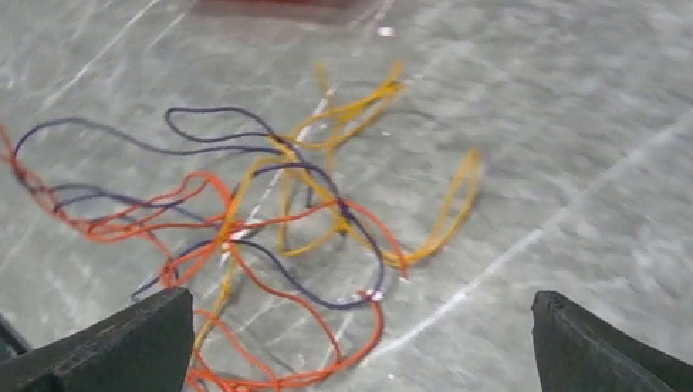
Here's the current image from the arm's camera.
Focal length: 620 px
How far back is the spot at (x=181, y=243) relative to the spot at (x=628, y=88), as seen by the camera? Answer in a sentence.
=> My estimate is 74 mm.
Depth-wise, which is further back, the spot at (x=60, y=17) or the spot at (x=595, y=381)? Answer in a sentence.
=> It would be the spot at (x=60, y=17).
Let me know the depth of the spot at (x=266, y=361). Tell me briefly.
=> 297 mm or so.
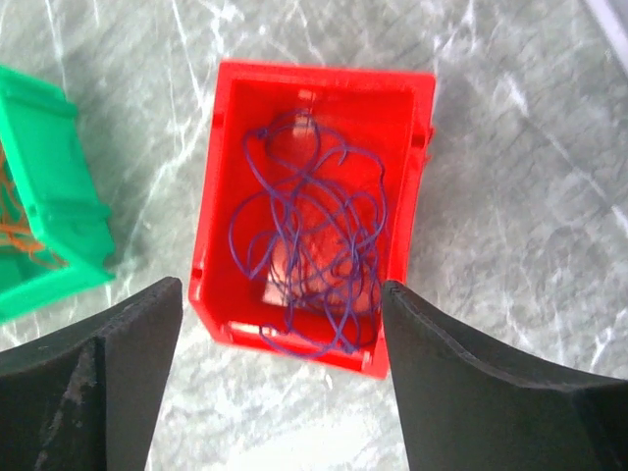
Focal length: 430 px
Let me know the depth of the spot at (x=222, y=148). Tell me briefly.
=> 241 mm or so.
